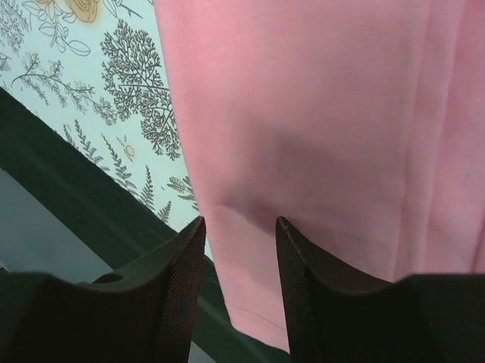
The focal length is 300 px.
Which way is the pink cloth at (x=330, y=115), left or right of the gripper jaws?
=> right
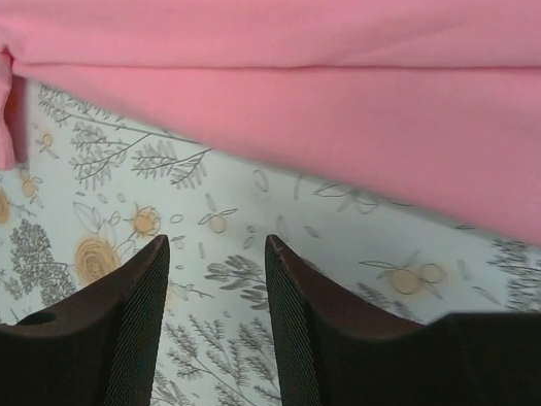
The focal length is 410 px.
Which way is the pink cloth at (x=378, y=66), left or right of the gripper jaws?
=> right
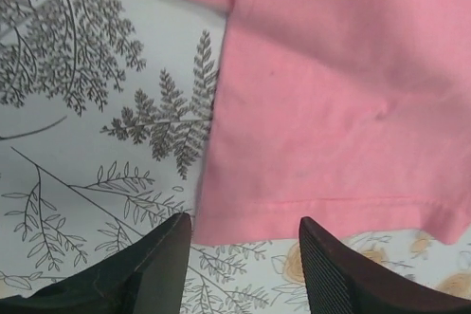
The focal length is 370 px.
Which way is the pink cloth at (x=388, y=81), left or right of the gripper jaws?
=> right
